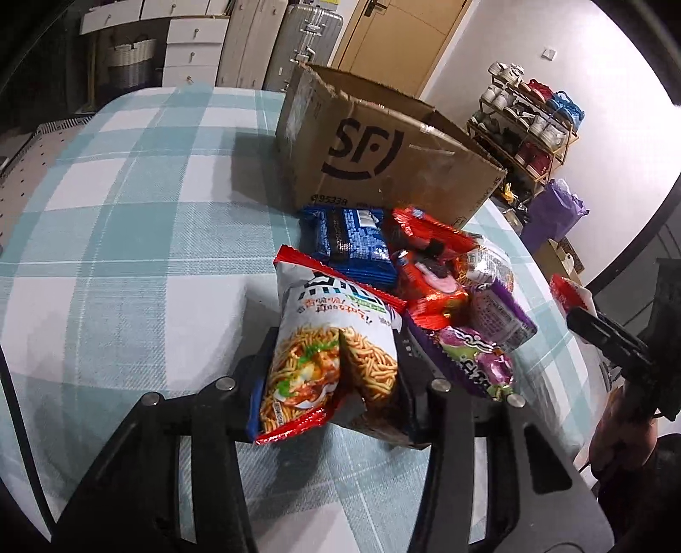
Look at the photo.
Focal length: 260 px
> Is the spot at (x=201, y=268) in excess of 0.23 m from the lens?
No
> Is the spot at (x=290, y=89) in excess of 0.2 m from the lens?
Yes
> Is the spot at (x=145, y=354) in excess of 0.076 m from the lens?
Yes
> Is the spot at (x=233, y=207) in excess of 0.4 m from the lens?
No
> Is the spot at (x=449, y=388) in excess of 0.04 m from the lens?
Yes
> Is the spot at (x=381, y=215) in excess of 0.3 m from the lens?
No
